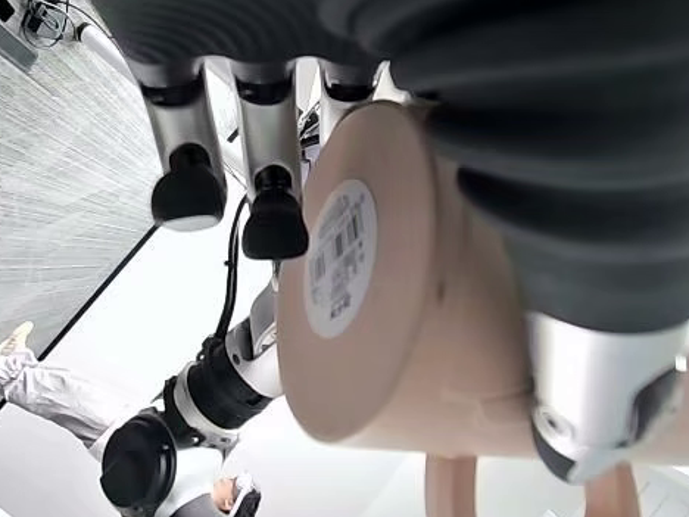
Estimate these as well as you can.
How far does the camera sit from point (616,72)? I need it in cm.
4.9 cm
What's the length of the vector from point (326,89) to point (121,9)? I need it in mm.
70 mm
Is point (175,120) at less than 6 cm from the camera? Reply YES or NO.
NO
